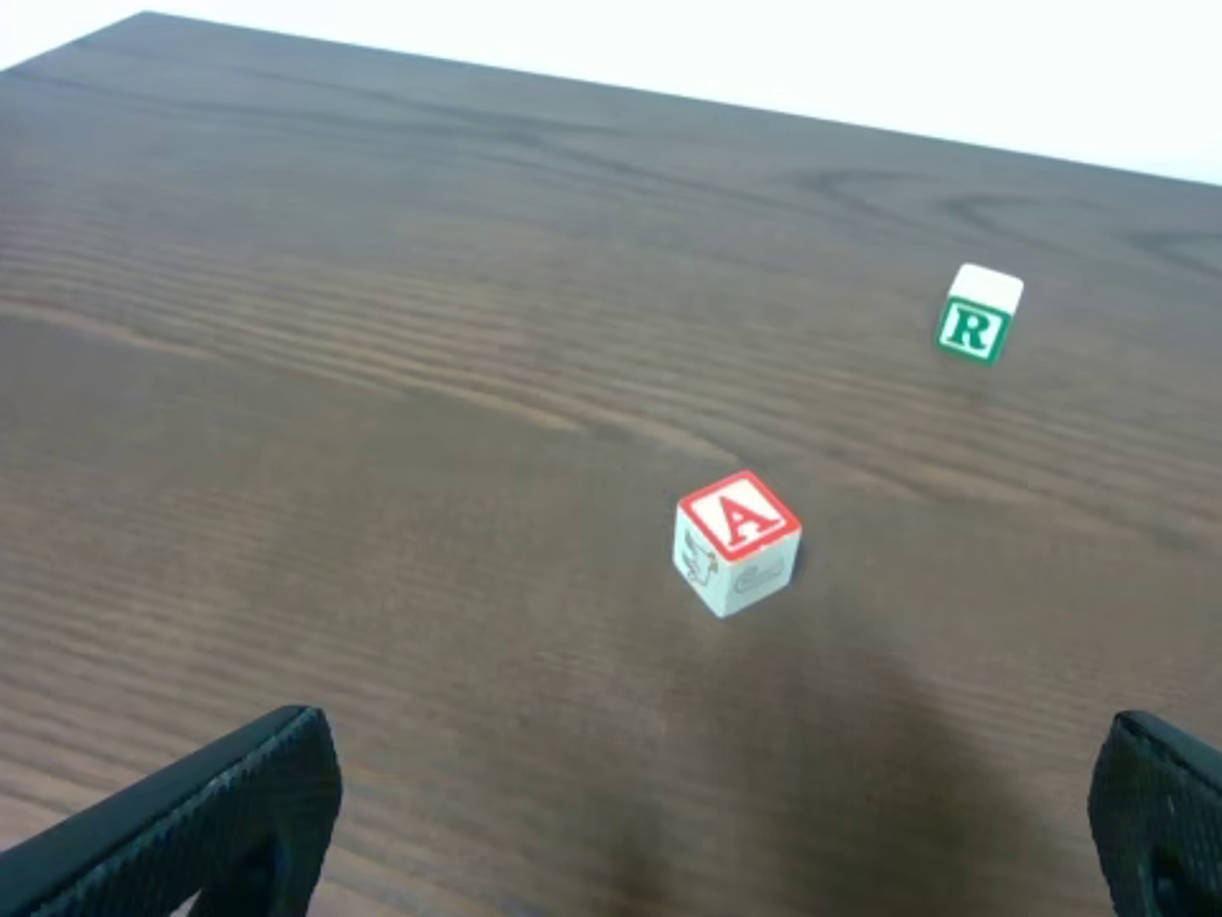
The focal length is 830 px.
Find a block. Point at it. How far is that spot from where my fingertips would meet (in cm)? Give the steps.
Where the fingertips would meet: pixel (701, 752), depth ≈ 9.5 cm
Block: pixel (739, 526), depth ≈ 26.2 cm
Ahead = object depth - fingertip depth = 26.2 - 9.5 = 16.7 cm
Right of the fingertips ≈ 1.0 cm
Down from the fingertips ≈ -1.3 cm
Total distance = sqrt(ahead^2 + right^2 + down^2) = sqrt(16.7^2 + 1.0^2 + (-1.3)^2) = 16.8 cm
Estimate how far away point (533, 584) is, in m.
0.276
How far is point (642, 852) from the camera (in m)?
0.217
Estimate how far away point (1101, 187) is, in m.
0.536
